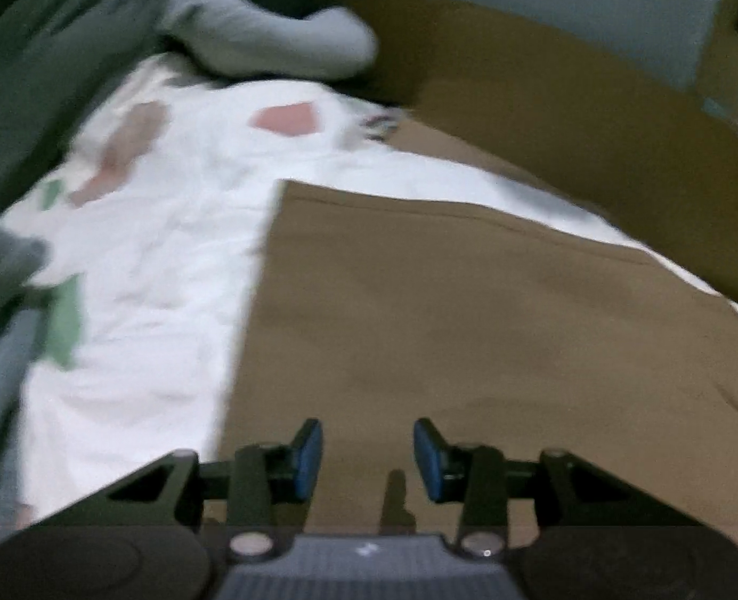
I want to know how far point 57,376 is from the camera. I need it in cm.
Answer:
Around 17.7 centimeters.
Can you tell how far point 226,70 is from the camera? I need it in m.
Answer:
Around 0.367 meters.
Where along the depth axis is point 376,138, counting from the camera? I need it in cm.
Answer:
Around 44.7 centimeters.
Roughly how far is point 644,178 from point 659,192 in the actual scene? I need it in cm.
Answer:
Around 2.6 centimeters.
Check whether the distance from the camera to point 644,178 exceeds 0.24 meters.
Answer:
Yep.
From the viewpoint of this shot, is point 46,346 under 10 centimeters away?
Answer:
Nope.
